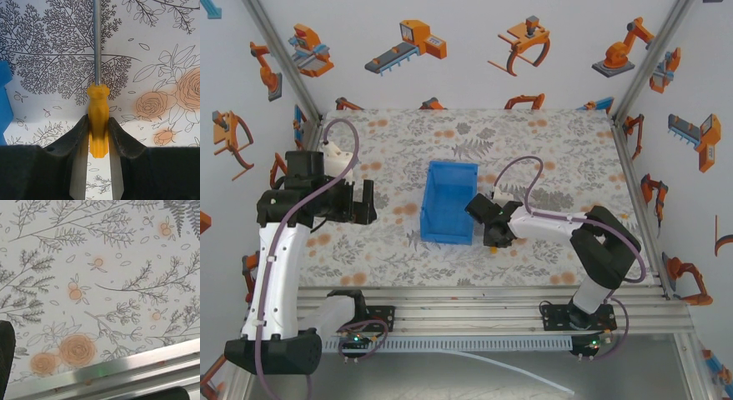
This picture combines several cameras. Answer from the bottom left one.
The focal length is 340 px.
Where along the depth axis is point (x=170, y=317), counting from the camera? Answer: Its depth is about 0.38 m.
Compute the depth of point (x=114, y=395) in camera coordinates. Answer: Point (x=114, y=395) sits about 0.41 m away.
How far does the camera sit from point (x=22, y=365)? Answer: Roughly 0.39 m from the viewpoint.
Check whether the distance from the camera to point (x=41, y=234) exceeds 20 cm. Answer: yes
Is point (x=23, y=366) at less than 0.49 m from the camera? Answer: yes
